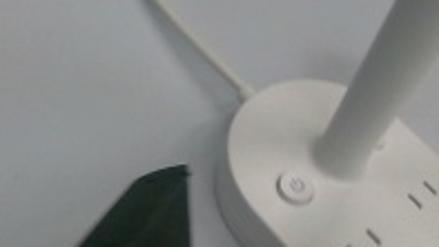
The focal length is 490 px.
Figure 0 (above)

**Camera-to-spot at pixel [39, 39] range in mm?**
around 271 millimetres

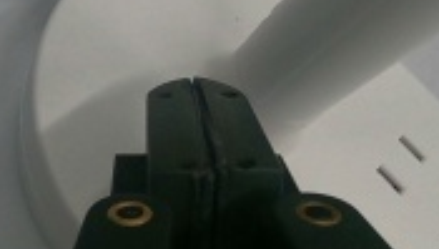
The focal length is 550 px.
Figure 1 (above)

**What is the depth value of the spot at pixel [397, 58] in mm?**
around 91 millimetres

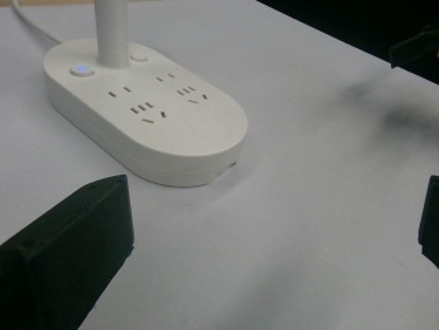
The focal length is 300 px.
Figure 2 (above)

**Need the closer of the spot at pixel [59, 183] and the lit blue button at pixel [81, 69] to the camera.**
the spot at pixel [59, 183]

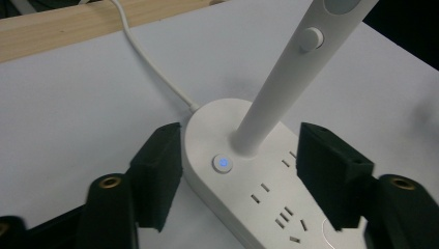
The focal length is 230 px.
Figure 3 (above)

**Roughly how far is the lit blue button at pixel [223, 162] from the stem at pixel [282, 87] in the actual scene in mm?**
around 79 millimetres

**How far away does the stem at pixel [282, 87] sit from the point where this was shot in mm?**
around 122 millimetres

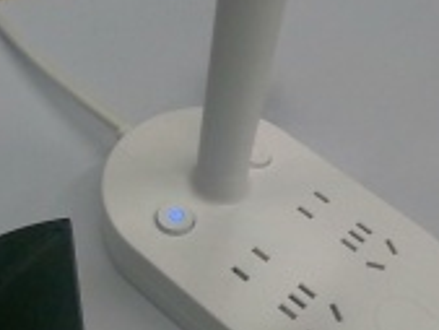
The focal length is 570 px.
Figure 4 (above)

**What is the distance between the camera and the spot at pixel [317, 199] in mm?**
around 253 millimetres

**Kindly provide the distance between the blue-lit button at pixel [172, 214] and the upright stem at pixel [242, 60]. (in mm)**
around 75 millimetres

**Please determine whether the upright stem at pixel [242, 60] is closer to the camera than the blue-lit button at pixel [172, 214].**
yes

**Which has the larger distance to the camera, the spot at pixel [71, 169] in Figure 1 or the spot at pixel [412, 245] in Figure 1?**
the spot at pixel [412, 245] in Figure 1

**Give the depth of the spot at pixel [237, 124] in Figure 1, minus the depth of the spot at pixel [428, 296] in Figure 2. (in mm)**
-89 millimetres

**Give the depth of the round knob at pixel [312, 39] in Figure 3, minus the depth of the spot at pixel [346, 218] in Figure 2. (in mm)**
-121 millimetres

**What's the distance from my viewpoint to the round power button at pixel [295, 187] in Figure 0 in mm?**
around 197 millimetres

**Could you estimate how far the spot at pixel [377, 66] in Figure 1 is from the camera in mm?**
around 92 millimetres

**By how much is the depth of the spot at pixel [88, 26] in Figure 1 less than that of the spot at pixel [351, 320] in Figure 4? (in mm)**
92 millimetres

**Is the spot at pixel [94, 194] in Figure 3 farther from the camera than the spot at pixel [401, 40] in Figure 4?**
no

